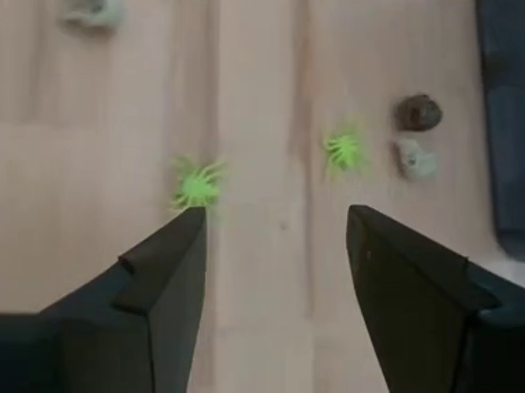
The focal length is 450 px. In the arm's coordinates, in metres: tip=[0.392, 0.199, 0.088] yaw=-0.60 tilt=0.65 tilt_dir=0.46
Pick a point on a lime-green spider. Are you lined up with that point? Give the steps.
Lime-green spider: at (197, 193)
Going straight down, the gripper lands at: (189, 225)
Offset right in the image ≈ 0.003 m
Offset up in the image ≈ 0.013 m
Image right, in the arm's axes = (cos(yaw), sin(yaw)) = (cos(-0.60), sin(-0.60)) = (0.825, -0.565)
Image up, in the arm's axes = (-sin(yaw), cos(yaw)) = (0.565, 0.825)
Move = offset right × image right + offset up × image up = 0.003 × (0.825, -0.565) + 0.013 × (0.565, 0.825) = (0.010, 0.009) m
Target = tip + move = (0.392, 0.199) + (0.010, 0.009) = (0.402, 0.208) m
Length of the move = √(0.010² + 0.009²) = 0.013 m
Lined up (within 0.02 m)? 0.013 < 0.02, so yes
